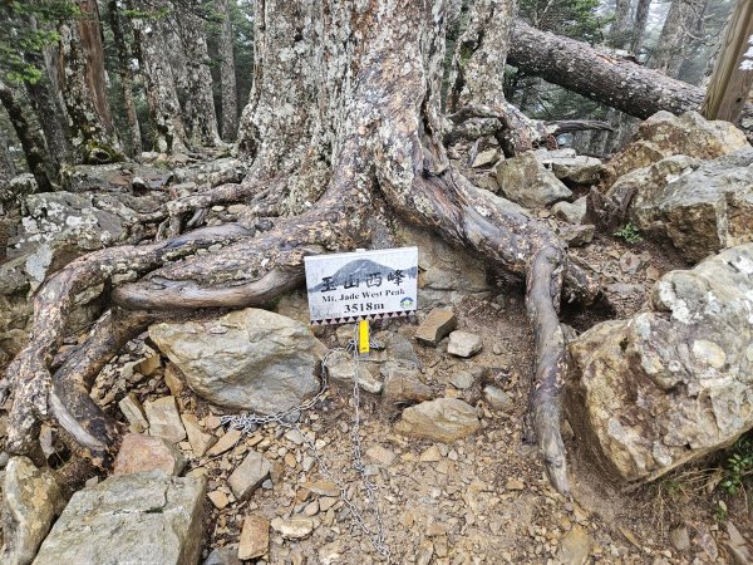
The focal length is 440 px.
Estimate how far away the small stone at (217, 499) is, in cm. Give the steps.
Opposite edges: (208, 497), (228, 497)
True span ≈ 12.6 cm
Apparent span = 228 − 208 = 20 px
Depth = focal length × true span ÷ apparent span = 440 × 12.6 ÷ 20 = 277.2 cm
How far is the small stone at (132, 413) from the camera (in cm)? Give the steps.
Opposite edges: (124, 396), (142, 433)
True span ≈ 29.7 cm
Apparent span = √((142 − 124)² + (433 − 396)²) = 41 px
Depth = focal length × true span ÷ apparent span = 440 × 29.7 ÷ 41 = 318.7 cm
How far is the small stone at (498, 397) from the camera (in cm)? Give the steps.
Opposite edges: (482, 391), (514, 408)
True span ≈ 25.0 cm
Apparent span = √((514 − 482)² + (408 − 391)²) = 36 px
Depth = focal length × true span ÷ apparent span = 440 × 25.0 ÷ 36 = 305.6 cm
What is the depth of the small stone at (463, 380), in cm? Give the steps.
Opposite edges: (449, 380), (474, 380)
True span ≈ 18.5 cm
Apparent span = 474 − 449 = 25 px
Depth = focal length × true span ÷ apparent span = 440 × 18.5 ÷ 25 = 325.6 cm
